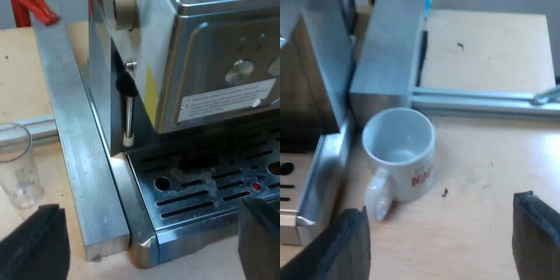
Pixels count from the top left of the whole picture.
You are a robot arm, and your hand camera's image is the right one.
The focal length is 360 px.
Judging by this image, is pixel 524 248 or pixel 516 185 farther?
pixel 516 185

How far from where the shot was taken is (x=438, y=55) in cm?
60.9

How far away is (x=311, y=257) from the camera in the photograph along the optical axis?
3.38 inches

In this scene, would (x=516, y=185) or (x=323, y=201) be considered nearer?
(x=323, y=201)

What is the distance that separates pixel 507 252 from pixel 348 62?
0.31 metres

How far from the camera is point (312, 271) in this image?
78 mm

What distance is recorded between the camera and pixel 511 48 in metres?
0.62

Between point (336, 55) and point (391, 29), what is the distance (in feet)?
0.42

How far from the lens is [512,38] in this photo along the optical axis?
0.63 meters

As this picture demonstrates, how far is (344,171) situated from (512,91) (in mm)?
284

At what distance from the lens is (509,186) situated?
463 mm

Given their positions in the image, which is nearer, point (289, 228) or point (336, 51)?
point (289, 228)

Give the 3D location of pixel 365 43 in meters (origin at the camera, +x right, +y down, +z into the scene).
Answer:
(-0.076, -0.138, 0.512)

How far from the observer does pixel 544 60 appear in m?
0.60

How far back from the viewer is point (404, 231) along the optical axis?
43.2 centimetres

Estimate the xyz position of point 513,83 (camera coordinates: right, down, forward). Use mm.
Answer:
(149, -90, 569)

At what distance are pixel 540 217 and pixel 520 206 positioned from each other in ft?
0.04
